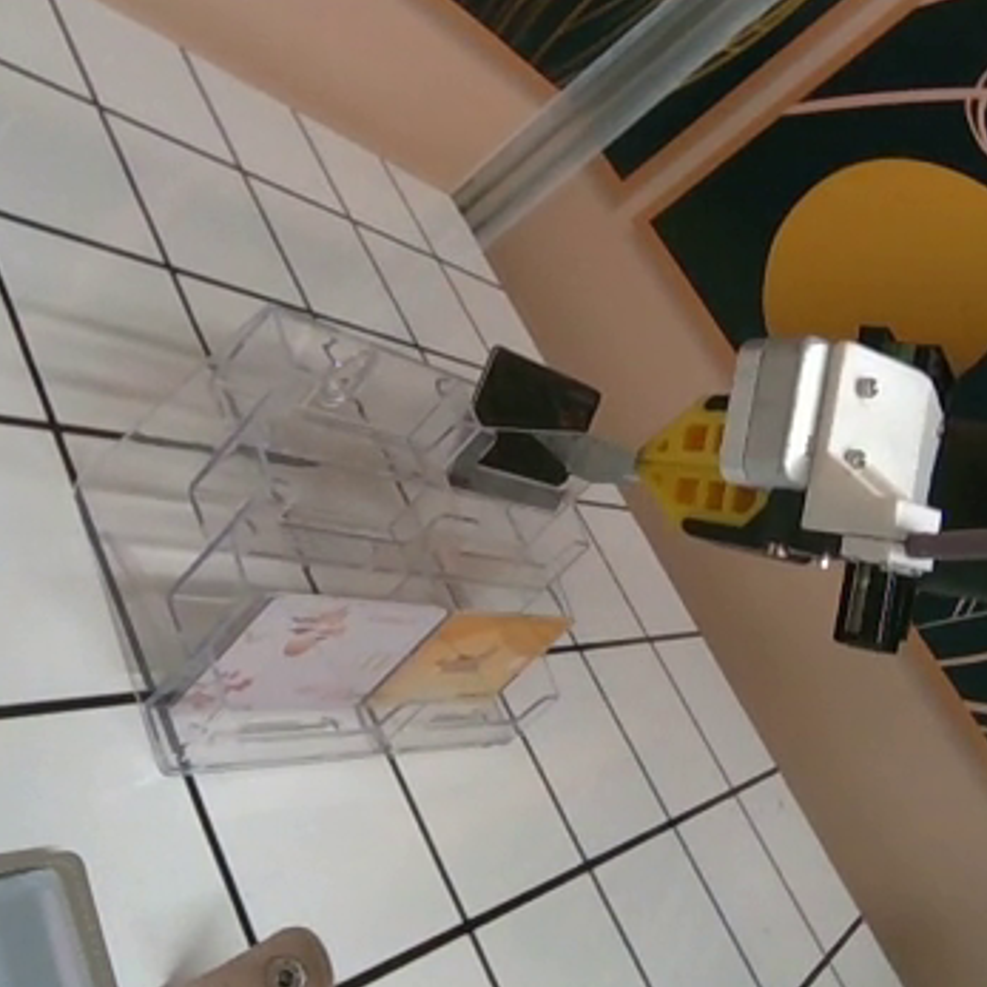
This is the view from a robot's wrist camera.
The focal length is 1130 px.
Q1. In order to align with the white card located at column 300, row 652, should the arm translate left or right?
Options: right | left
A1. left

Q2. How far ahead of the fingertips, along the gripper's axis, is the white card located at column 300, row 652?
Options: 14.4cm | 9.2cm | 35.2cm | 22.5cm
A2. 22.5cm

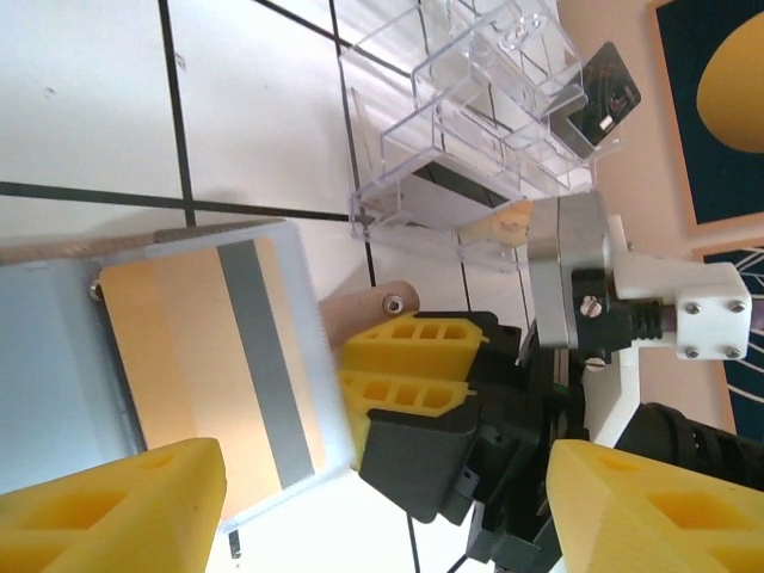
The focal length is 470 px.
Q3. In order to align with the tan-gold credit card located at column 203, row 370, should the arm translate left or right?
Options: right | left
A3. left

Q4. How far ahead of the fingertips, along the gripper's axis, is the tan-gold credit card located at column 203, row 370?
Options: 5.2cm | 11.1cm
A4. 5.2cm

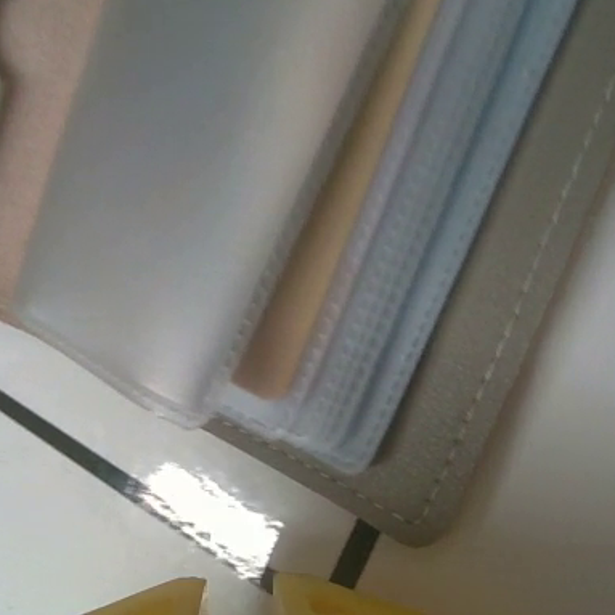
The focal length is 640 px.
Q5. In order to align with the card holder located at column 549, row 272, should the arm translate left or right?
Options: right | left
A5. right

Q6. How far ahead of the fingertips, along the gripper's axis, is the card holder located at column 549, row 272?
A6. 1.3cm

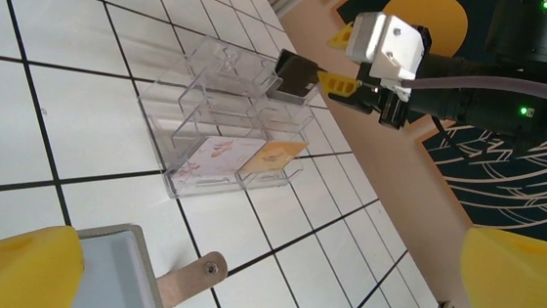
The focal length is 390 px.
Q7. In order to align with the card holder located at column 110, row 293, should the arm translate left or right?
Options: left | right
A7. left

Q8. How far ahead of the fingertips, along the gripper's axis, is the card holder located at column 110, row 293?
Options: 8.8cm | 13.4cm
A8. 8.8cm

